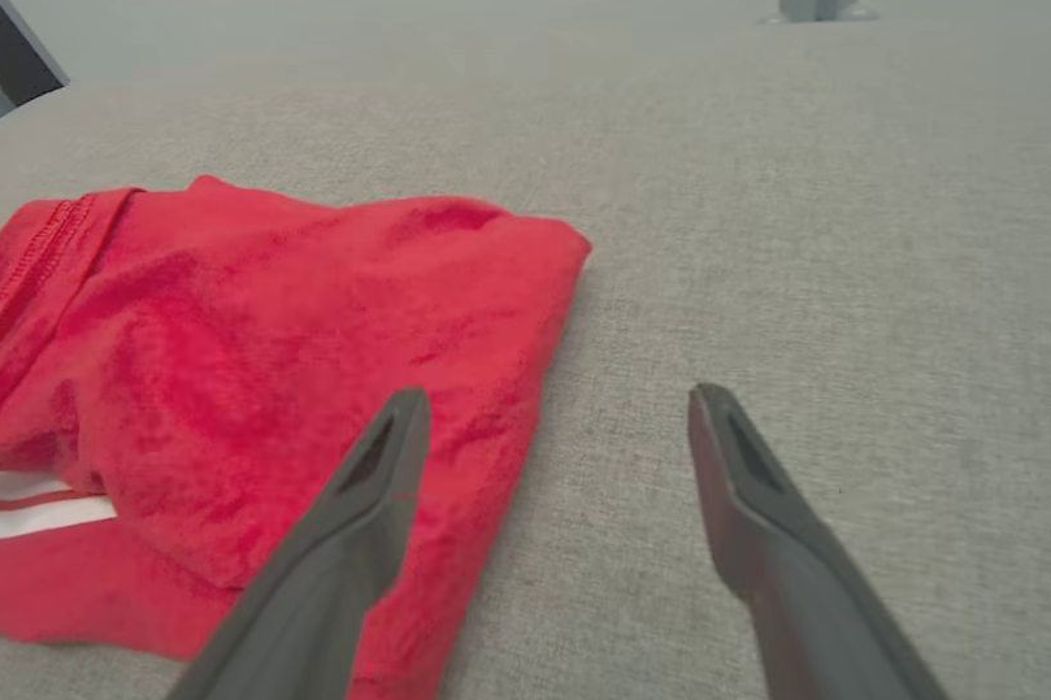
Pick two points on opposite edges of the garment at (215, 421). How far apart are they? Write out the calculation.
Actual size ≈ 15.9 cm
Edge pixels: (176, 657), (255, 190)
Size in pixels = √((255 - 176)² + (657 - 190)²) = 474 px
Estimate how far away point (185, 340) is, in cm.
19.9
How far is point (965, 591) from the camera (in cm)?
14.6
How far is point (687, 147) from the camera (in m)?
0.269
